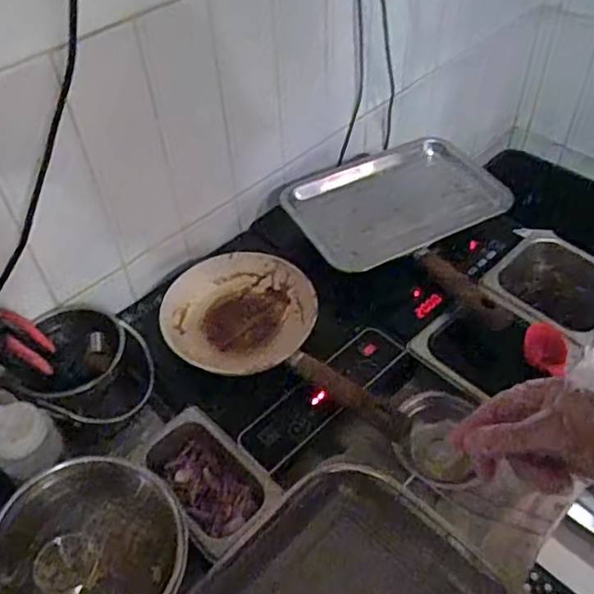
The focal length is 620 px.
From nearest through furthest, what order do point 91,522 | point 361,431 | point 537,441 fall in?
1. point 537,441
2. point 91,522
3. point 361,431

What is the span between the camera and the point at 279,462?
74.2 centimetres

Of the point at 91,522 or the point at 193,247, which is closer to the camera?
the point at 91,522

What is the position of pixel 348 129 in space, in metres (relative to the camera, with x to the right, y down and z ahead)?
(0.088, -0.287, 1.063)

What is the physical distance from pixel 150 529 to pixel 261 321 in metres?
0.310

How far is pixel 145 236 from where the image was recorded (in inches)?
34.13

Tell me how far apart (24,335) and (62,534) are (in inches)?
9.50

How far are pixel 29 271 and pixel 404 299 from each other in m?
0.492

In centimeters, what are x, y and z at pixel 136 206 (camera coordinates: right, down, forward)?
(-21.5, -12.2, 83.5)

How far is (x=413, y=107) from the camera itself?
1460 millimetres

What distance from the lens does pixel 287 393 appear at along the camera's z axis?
2.572ft

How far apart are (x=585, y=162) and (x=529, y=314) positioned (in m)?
0.881

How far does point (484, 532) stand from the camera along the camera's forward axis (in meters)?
0.682

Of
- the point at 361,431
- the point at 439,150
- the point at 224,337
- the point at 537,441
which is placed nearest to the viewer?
the point at 537,441

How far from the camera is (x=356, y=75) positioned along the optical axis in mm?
998

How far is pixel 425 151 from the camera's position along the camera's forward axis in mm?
1025

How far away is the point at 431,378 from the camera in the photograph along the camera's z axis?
0.805m

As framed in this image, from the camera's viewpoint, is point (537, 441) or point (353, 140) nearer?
point (537, 441)

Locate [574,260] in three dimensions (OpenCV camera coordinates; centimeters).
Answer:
(42.0, -5.5, 93.7)

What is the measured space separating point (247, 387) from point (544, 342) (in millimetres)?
393

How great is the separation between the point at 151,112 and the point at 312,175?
1.075 ft

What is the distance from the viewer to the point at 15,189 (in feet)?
2.249

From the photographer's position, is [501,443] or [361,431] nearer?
[501,443]
